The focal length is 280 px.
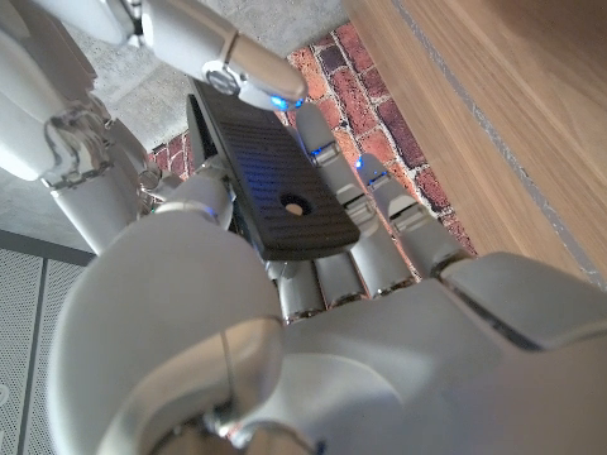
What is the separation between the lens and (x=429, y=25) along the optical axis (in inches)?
13.57

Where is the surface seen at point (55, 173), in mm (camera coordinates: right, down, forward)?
(-100, -20, 110)

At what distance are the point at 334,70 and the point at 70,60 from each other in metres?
0.73

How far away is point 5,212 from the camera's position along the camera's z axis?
1.05m

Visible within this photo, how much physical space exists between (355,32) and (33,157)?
84.6 centimetres

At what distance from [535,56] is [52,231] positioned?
162.9 cm

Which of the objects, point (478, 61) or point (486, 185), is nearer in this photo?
point (478, 61)

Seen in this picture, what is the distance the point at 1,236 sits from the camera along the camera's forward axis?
1109mm

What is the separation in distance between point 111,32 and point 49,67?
2.9 centimetres

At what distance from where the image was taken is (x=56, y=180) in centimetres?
11.4

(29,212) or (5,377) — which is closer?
(5,377)

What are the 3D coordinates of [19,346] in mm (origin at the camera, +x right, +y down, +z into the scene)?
(-1092, 422, 1035)

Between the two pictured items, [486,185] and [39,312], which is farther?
[39,312]

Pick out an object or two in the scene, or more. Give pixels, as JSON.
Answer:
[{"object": "black stapler", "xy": [271, 190]}]

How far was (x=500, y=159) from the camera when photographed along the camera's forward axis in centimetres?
30.8

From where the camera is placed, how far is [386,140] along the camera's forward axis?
2.112 feet

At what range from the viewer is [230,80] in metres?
0.12

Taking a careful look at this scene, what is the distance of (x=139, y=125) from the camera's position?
92.5 centimetres
